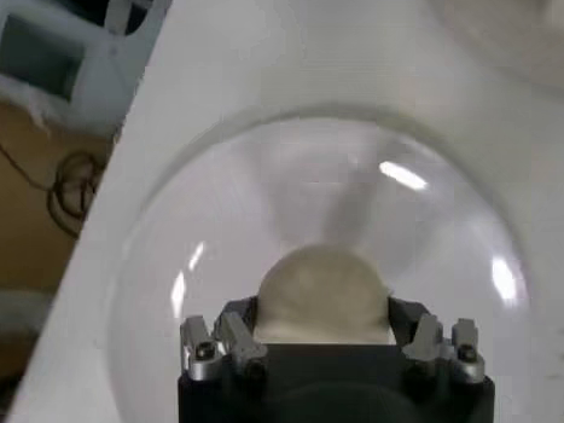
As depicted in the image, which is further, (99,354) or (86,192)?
(86,192)

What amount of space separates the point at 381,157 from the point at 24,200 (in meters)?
1.042

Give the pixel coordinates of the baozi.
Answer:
[321, 285]

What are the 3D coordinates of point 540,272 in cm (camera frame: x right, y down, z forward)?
(21.4, 5.0, 31.3)

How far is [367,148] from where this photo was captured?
29.3 centimetres

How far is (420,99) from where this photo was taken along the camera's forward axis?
0.313m

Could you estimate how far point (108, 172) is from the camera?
0.319m

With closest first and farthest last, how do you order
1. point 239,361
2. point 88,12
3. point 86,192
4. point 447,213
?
point 239,361
point 447,213
point 88,12
point 86,192

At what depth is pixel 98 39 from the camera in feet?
2.671

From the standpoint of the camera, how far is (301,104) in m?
0.316

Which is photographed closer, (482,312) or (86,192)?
(482,312)

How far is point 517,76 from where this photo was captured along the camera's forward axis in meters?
0.311

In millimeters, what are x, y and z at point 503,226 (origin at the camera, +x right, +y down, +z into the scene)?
(182, 12, 313)

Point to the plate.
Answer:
(275, 195)

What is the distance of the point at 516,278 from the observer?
293 mm

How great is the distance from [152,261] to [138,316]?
44 mm

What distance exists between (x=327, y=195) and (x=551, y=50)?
8.46 inches

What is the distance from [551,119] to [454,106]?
8.1cm

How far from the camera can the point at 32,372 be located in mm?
318
